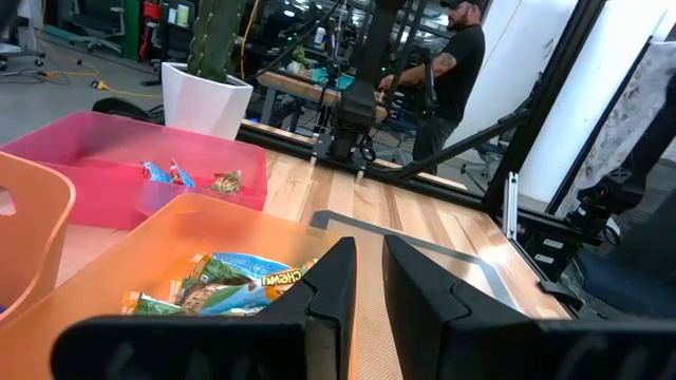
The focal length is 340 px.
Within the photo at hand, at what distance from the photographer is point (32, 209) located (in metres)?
0.221

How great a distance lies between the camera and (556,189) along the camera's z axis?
3386 millimetres

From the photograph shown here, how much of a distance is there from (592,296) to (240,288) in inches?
74.34

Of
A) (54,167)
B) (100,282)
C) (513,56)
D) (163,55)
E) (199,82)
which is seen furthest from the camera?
(163,55)

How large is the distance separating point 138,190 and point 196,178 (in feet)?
0.575

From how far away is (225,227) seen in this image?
0.364m

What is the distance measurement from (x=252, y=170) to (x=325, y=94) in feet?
5.452

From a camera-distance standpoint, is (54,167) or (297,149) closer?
(54,167)

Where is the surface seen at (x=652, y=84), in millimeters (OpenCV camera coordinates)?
(2181, -757, 2371)

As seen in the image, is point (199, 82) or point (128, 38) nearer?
point (199, 82)

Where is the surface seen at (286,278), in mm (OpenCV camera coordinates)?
(-46, 73, 292)

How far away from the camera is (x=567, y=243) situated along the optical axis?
31.51 inches

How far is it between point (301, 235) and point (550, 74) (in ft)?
2.007

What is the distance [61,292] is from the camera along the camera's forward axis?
193mm

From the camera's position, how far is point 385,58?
2.247 ft

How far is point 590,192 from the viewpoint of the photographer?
78.5 cm

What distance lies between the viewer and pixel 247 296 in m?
0.271
